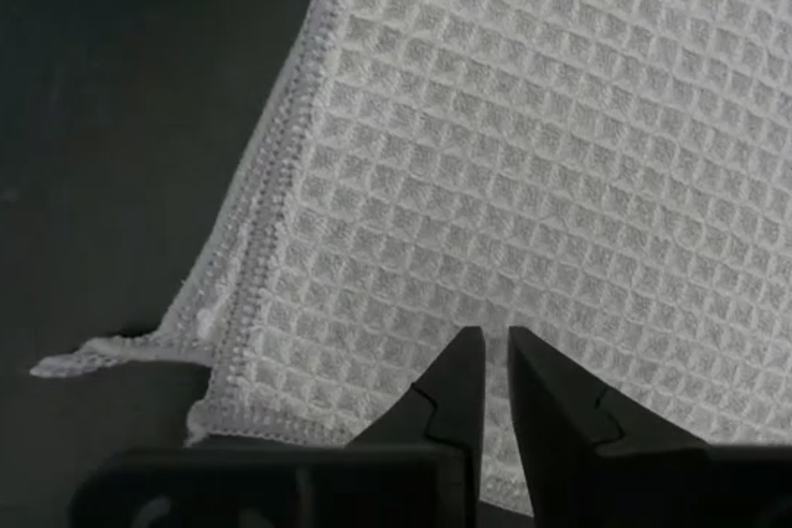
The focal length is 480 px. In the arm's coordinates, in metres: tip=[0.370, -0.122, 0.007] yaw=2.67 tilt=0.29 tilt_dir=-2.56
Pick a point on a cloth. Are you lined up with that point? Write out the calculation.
Cloth: pixel (612, 173)
Going straight down, the gripper lands at: (481, 332)
Offset right in the image ≈ 0.035 m
Offset up in the image ≈ 0.041 m
Image right, in the arm's axes = (cos(yaw), sin(yaw)) = (cos(2.67), sin(2.67)) = (-0.891, 0.454)
Image up, in the arm's axes = (-sin(yaw), cos(yaw)) = (-0.454, -0.891)
Move = offset right × image right + offset up × image up = 0.035 × (-0.891, 0.454) + 0.041 × (-0.454, -0.891) = (-0.050, -0.021) m
Goal = tip + move = (0.370, -0.122) + (-0.050, -0.021) = (0.320, -0.143) m
Length of the move = √((-0.050)² + (-0.021)²) = 0.054 m
Lined up (within 0.02 m)? 0.054 ≥ 0.02, so no
